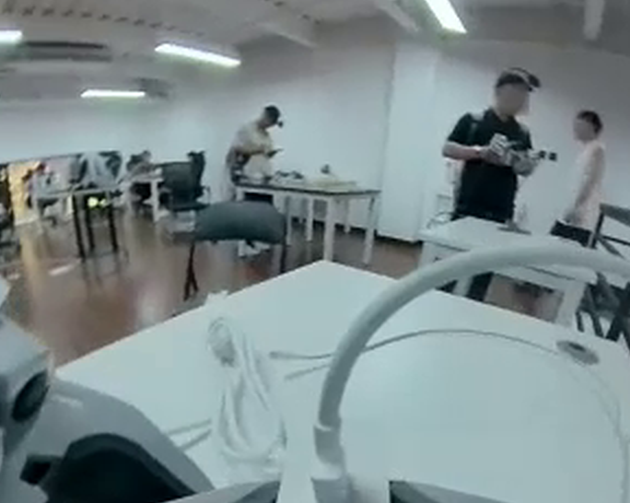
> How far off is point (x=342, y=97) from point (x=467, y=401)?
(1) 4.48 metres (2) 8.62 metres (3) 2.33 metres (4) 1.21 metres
1
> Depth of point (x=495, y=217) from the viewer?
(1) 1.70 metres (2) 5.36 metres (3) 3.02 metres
1
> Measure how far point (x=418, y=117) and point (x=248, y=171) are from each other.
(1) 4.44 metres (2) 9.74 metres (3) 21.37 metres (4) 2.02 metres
4
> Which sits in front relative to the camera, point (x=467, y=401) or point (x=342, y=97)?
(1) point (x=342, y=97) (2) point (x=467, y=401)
2
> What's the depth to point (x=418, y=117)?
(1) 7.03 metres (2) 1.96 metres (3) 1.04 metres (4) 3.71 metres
4
